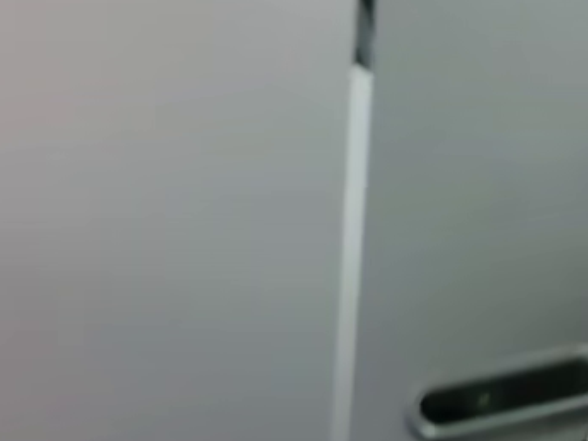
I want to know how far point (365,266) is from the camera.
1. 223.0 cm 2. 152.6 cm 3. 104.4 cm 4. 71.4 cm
2
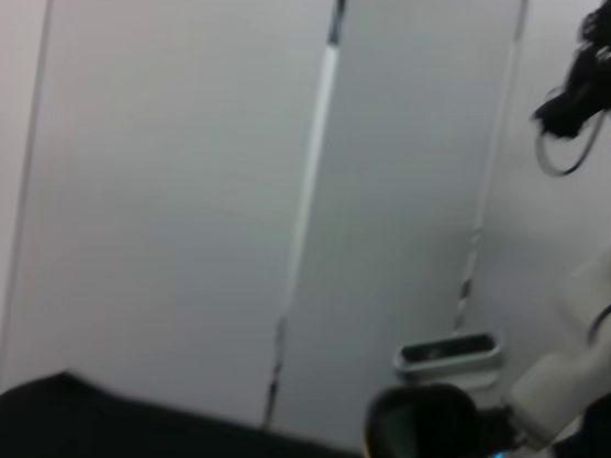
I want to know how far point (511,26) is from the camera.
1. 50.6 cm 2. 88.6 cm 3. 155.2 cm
3
